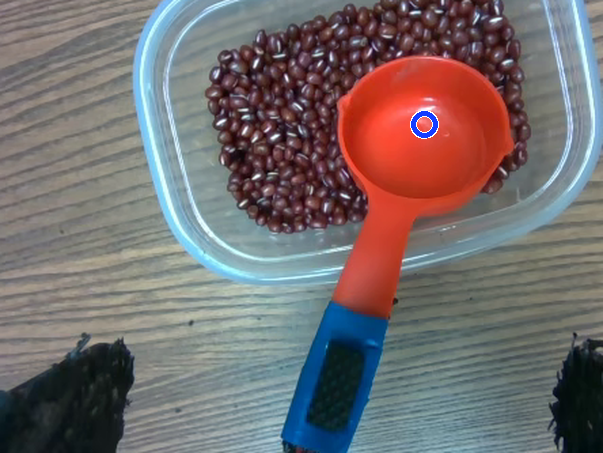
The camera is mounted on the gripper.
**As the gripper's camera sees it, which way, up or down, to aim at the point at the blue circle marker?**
up

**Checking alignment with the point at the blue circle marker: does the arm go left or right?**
right

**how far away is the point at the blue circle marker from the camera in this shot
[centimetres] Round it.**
about 19 cm

